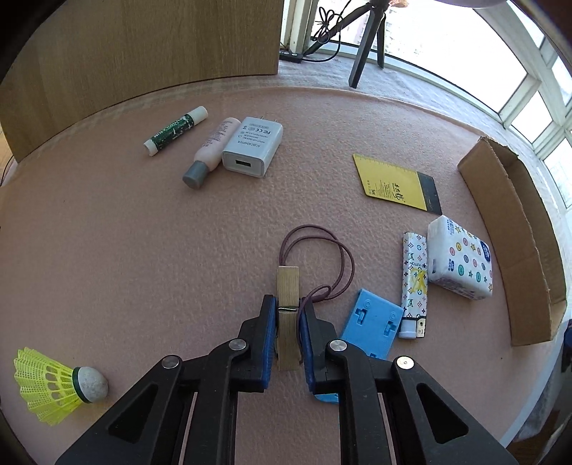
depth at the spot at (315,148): 18.8 centimetres
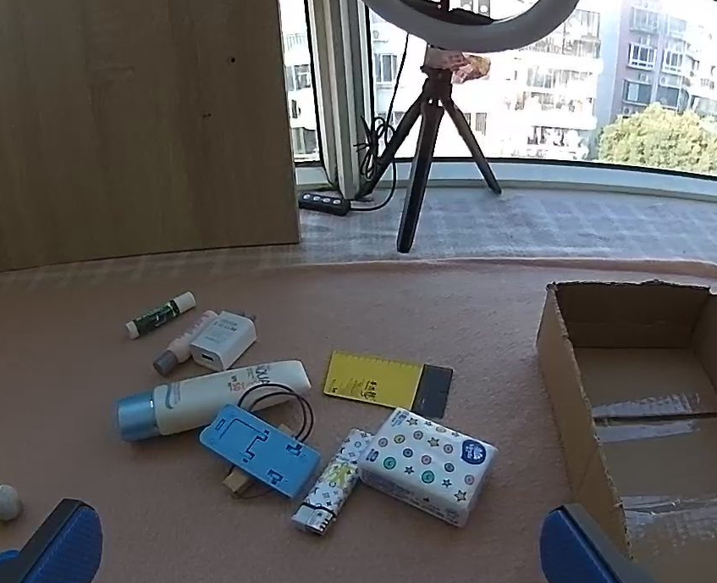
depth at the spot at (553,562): 9.4 centimetres
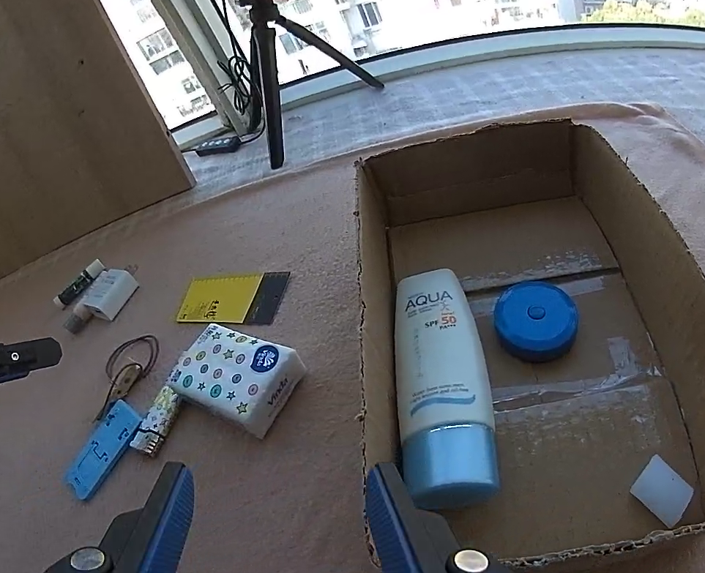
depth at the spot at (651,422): 18.9 centimetres
